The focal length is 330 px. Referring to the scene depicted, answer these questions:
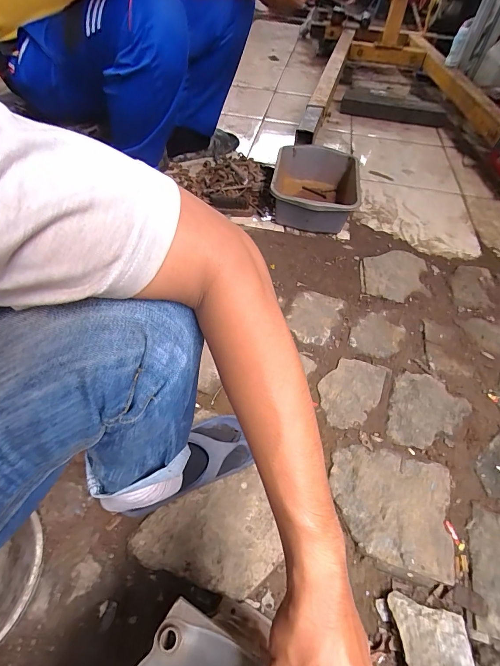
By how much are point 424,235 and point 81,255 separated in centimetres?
112.2

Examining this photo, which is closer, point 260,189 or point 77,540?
point 77,540

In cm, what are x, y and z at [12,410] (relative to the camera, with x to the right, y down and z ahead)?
(-14.6, 4.7, 20.7)

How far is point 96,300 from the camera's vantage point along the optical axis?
18.4 cm

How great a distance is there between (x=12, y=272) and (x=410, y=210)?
1230 millimetres

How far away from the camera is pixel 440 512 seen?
0.554 m

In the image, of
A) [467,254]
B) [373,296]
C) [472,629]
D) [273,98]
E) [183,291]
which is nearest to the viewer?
[183,291]

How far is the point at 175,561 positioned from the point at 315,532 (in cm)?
37.5

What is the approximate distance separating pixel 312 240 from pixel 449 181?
2.158 ft

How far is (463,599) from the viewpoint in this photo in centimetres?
48.7

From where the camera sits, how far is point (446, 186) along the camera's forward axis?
1.203m

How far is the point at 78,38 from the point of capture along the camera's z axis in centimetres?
60.7

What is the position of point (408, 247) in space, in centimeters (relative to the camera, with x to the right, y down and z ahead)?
(47.8, -26.2, 99.2)

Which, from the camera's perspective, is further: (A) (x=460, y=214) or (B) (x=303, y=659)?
(A) (x=460, y=214)

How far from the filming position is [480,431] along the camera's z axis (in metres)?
0.642

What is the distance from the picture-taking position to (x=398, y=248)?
3.251 ft

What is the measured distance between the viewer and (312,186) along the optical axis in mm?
1151

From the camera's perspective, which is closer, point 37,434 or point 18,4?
point 37,434

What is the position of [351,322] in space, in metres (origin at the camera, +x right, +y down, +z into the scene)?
(0.247, -0.028, 0.804)

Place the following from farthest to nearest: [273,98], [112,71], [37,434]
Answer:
[273,98] > [112,71] > [37,434]

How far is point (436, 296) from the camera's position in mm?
864

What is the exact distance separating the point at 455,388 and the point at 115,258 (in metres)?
0.742

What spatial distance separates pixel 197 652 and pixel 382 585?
0.356 meters
